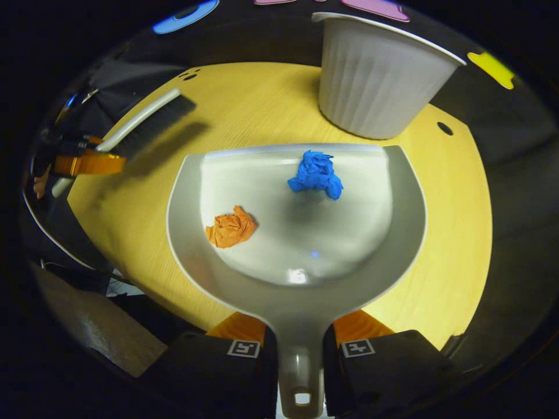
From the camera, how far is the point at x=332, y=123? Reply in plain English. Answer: It's roughly 240 mm from the lens.
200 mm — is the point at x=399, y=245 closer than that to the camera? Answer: yep
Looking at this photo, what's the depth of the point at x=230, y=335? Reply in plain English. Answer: 78 mm or so.
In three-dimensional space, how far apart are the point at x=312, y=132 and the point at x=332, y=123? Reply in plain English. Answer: roughly 37 mm
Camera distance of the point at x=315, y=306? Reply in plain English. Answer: Maybe 107 mm.
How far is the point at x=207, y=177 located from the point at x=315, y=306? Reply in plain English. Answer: They're about 167 mm apart.
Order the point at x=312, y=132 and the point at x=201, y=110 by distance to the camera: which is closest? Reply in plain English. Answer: Looks like the point at x=312, y=132.
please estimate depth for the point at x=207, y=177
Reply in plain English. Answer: That's 183 mm.
